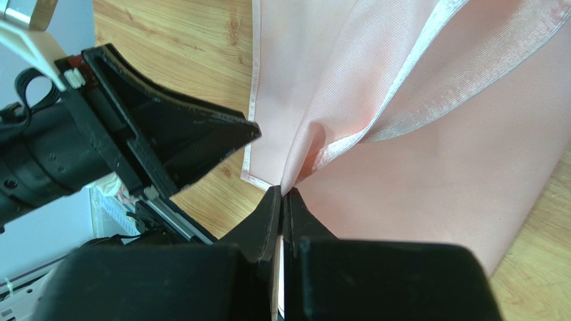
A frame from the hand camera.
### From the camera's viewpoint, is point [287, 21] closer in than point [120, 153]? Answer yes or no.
no

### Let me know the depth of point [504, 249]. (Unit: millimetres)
213 mm

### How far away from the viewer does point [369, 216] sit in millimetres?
272 mm

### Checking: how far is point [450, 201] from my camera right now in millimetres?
227 mm

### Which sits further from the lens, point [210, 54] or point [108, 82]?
point [210, 54]

